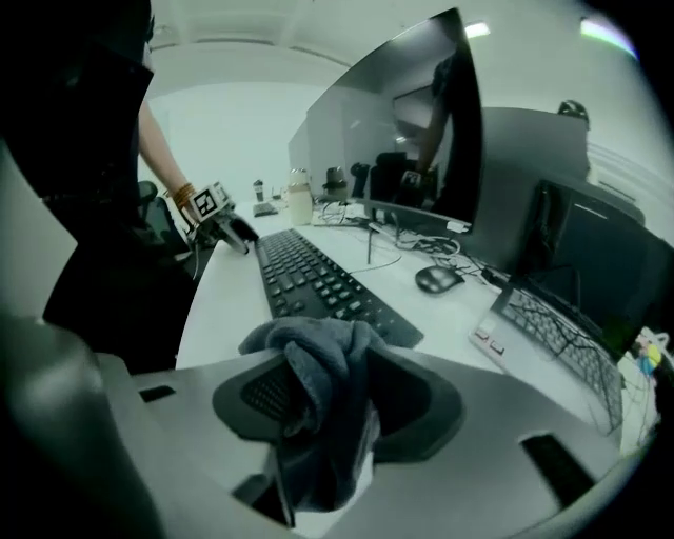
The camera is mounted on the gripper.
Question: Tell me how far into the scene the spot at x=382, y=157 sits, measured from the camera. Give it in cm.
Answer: Roughly 28.0 centimetres from the viewpoint.

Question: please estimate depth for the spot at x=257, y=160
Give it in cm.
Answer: Looks like 185.3 centimetres.

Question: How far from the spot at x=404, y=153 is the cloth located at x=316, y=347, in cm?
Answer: ~32.3 centimetres

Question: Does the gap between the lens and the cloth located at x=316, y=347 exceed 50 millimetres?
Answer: Yes.

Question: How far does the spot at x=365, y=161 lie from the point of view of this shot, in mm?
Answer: The camera is 327 millimetres from the spot at x=365, y=161.

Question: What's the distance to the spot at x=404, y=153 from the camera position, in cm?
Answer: Estimated at 23.4 centimetres.

